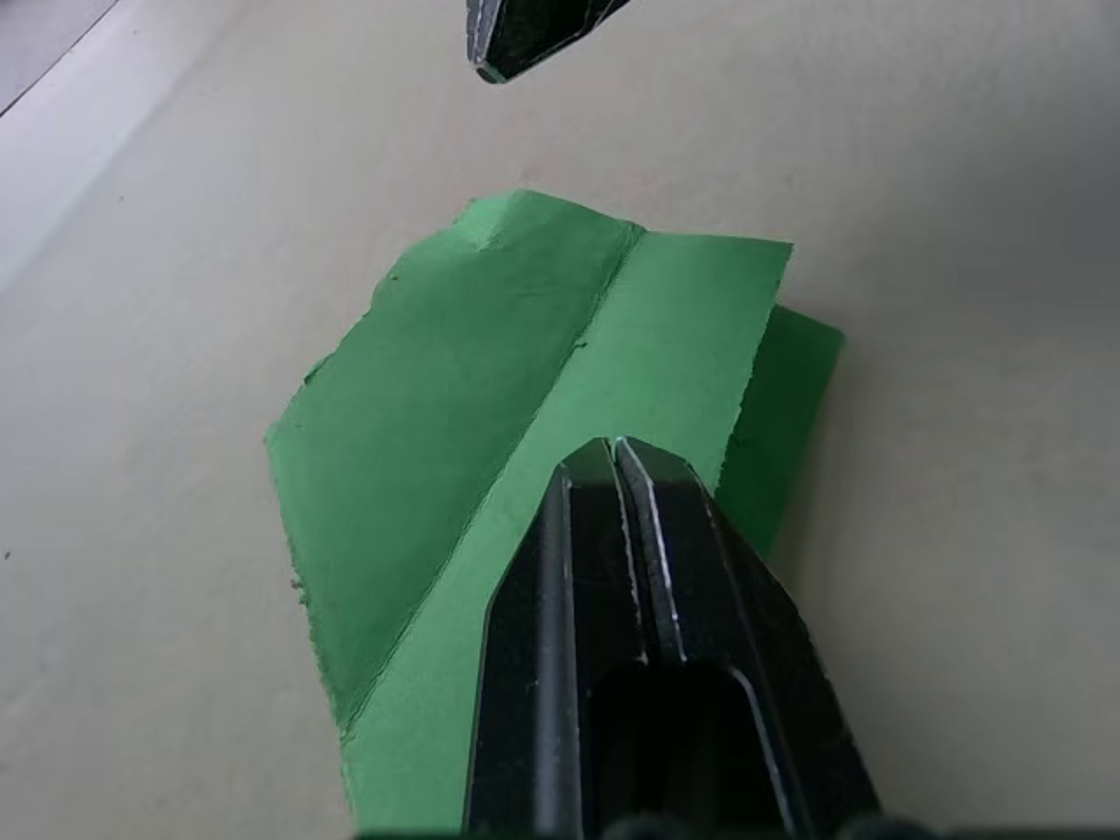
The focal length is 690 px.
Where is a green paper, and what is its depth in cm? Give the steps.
Pixel: (550, 324)
Opposite edges: (315, 645), (759, 241)
Apparent size = sqrt((759 - 315)^2 + (645 - 241)^2) = 600 px
Actual size: about 10.4 cm
Depth = focal length * actual size / apparent size = 690 * 10.4 / 600 = 12.0 cm
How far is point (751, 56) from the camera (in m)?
0.194
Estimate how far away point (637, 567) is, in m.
0.067
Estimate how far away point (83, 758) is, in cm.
11.0
